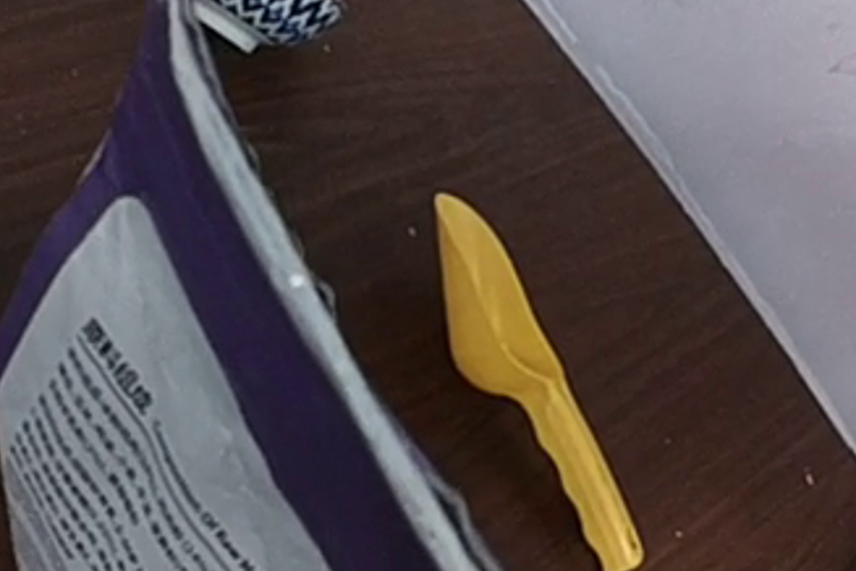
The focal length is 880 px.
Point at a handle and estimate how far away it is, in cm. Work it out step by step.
Position in the image: (558, 423)
Endpoints: (542, 388), (630, 569)
Size in the image = √((630 - 542)² + (569 - 388)²) = 201 px
Physical size ≈ 11.1 cm
Distance = focal length · physical size / size in the image = 880 · 11.1 / 201 = 48.6 cm
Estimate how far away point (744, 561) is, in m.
0.557
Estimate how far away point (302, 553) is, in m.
0.131
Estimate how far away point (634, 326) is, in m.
0.596
